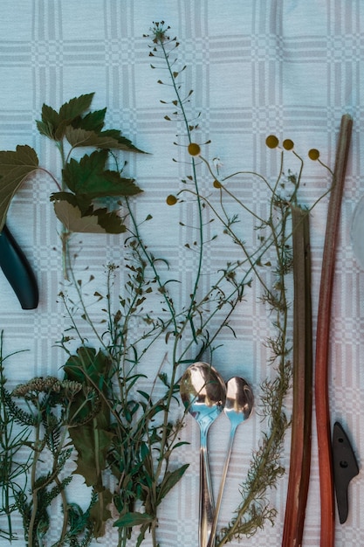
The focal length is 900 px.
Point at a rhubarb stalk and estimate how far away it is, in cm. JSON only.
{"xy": [326, 338], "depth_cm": 86.0}
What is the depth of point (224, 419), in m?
0.890
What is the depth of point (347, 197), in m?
0.873
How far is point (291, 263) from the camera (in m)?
0.873
